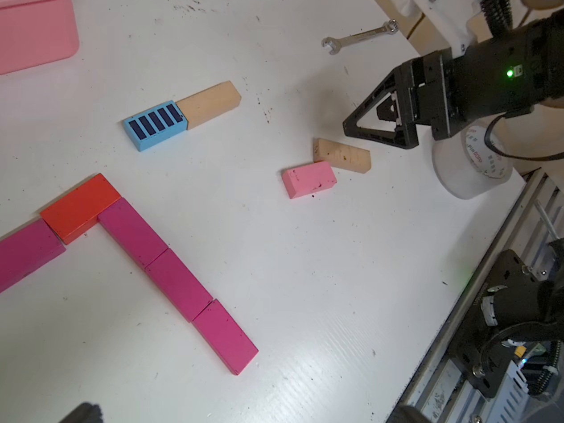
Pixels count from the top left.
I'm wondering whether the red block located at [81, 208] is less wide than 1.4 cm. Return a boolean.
False

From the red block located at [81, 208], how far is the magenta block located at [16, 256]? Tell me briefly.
About 5.8 cm apart.

